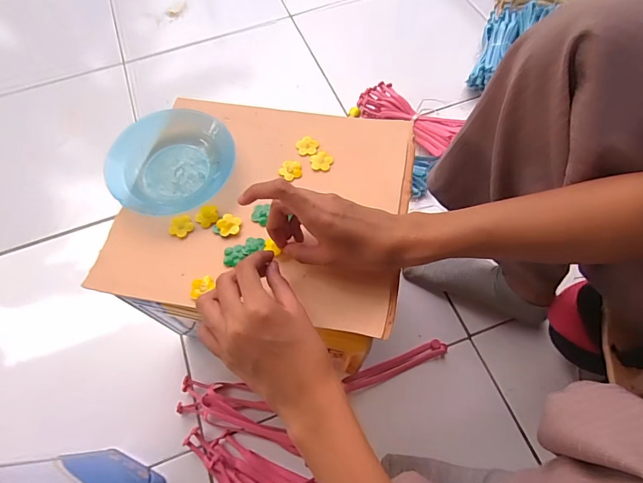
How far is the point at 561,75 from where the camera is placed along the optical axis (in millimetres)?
303

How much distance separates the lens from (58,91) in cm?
79.7

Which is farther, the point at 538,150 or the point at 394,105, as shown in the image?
the point at 394,105

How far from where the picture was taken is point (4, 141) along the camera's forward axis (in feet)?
2.527

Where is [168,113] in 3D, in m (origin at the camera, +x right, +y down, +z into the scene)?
(-0.162, -0.136, 0.400)

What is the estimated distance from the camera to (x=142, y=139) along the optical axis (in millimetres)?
393

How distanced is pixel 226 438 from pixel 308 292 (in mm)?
293

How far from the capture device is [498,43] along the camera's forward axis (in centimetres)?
74.8

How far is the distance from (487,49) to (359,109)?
29.0cm

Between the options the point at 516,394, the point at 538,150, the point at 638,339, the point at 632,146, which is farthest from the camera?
the point at 516,394

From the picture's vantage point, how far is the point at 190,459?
0.512 m

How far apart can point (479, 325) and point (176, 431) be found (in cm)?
45.4

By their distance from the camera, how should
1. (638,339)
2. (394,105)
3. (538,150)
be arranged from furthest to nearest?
1. (394,105)
2. (638,339)
3. (538,150)

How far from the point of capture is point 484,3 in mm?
967

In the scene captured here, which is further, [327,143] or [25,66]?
[25,66]

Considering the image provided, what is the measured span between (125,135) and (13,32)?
3.286ft

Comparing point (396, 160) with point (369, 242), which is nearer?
point (369, 242)

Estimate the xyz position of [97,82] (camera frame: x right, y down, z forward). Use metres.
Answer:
(-0.495, -0.350, 0.826)

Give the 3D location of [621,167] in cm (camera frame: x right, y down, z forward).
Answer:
(23.4, -5.8, 31.1)

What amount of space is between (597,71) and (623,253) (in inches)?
5.35

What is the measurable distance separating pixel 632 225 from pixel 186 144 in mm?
404

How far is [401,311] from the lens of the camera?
585 mm

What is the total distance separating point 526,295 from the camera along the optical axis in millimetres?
516
